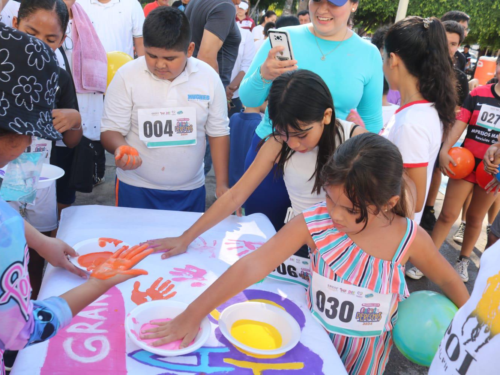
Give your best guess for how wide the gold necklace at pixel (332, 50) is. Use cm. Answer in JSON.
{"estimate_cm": 11.7}
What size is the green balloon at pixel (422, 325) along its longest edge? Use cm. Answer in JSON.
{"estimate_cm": 19.1}
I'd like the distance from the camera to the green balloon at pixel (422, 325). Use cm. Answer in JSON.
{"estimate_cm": 146.4}
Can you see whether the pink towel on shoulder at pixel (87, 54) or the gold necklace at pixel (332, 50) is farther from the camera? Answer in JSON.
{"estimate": "pink towel on shoulder"}
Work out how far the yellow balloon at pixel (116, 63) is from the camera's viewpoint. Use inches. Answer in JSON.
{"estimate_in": 108.2}
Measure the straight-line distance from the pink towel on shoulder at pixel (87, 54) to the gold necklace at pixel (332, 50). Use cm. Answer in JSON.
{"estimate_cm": 111.5}
